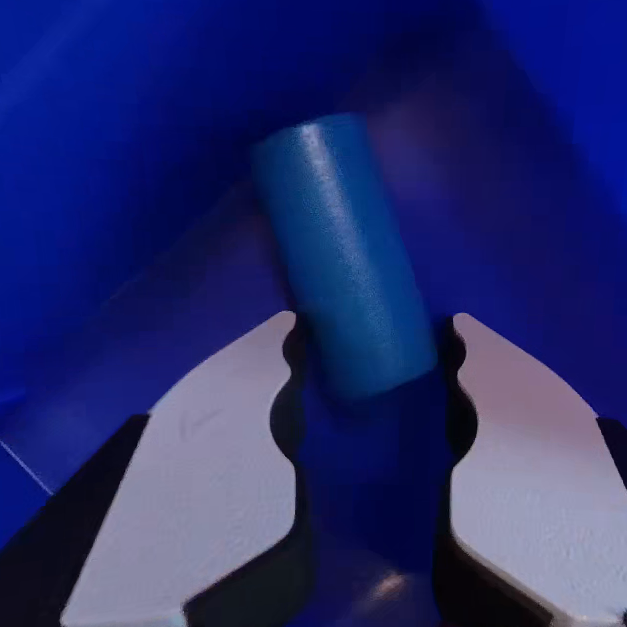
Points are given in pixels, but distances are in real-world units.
The distance of point column 180, row 600 from point column 40, row 456 is about 5 inches.
Point column 40, row 456 sits 7 inches from the camera.
Point column 312, row 135 and point column 148, row 346 differ in depth, and the closer of them is point column 312, row 135.
From where the picture was taken, point column 315, row 178 is about 5 inches away.
The vector from point column 510, row 105 to point column 312, row 135 has a length of 2 inches.
The distance from the camera to point column 510, row 105 is 5 inches.
The distance separating point column 148, row 346 and point column 315, row 178 is roughly 3 inches.
As far as I can tell, point column 128, row 15 is 3 inches from the camera.
